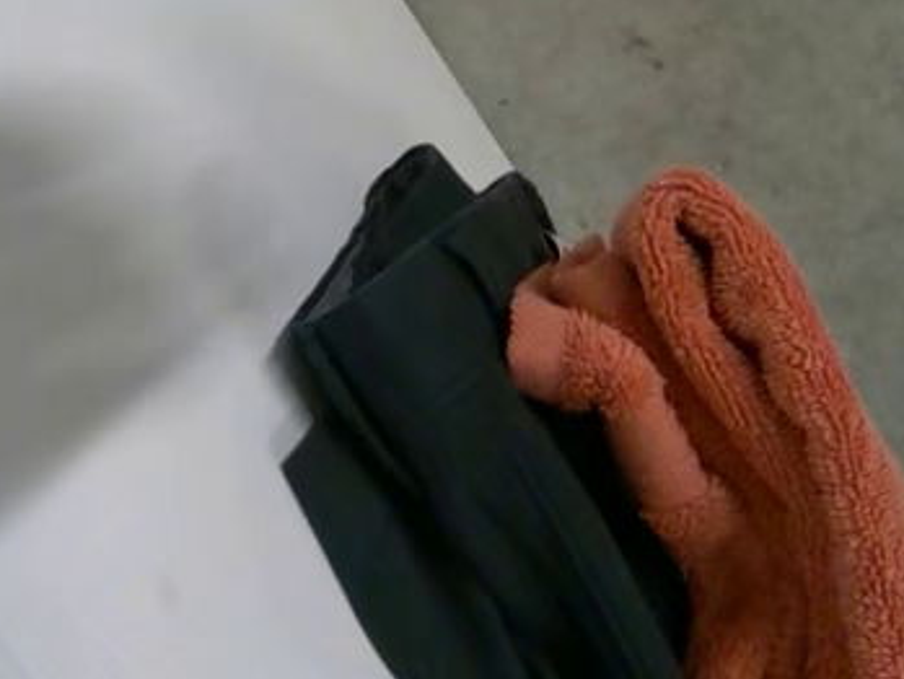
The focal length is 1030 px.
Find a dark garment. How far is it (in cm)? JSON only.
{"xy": [503, 574], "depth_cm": 26.9}
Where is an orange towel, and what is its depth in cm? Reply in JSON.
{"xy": [682, 327], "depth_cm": 26.1}
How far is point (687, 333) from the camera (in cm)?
26.1
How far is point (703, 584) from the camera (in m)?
0.282
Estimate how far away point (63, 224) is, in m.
0.250
